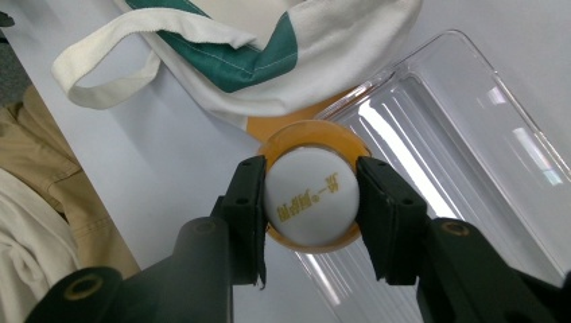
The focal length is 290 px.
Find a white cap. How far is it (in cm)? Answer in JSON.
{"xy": [311, 187], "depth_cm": 8.8}
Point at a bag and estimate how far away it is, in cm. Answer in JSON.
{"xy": [260, 57], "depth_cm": 17.0}
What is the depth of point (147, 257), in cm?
27.9
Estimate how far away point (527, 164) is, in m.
0.23
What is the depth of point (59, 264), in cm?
34.6
